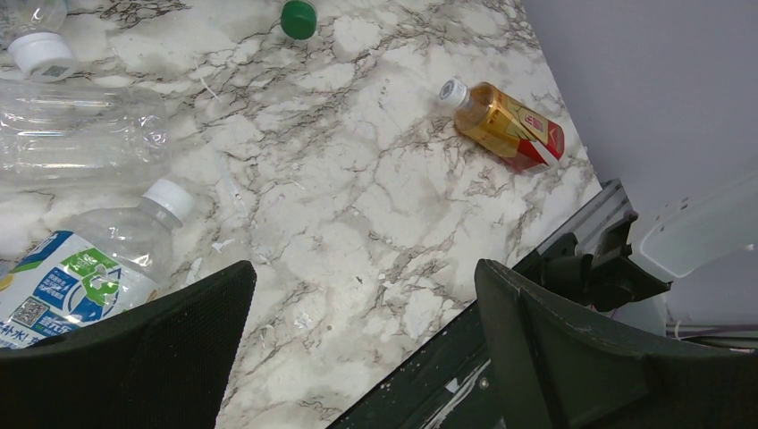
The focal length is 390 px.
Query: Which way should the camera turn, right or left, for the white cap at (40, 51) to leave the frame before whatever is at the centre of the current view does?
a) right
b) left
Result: a)
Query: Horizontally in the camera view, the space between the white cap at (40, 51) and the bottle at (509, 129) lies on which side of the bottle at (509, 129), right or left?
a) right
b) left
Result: b)
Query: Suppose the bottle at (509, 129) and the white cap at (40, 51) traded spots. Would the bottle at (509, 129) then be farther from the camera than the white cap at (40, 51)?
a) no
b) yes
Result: a)
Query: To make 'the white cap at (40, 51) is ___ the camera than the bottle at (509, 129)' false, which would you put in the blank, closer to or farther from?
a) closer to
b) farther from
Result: b)
